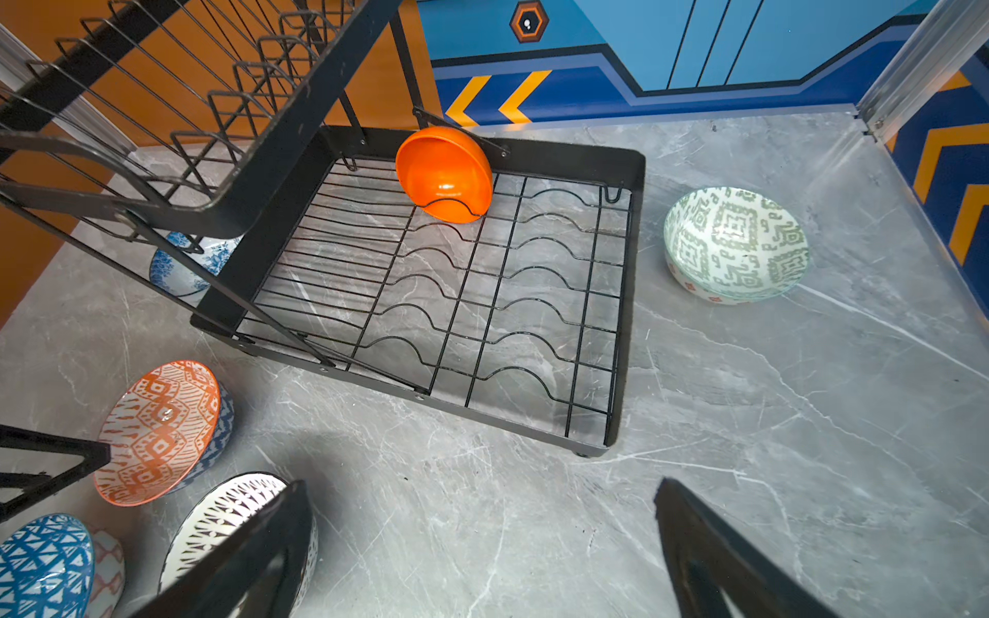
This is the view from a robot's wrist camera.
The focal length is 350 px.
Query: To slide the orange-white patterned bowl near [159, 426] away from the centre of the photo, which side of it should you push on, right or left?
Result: right
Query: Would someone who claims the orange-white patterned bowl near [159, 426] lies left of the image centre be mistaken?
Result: no
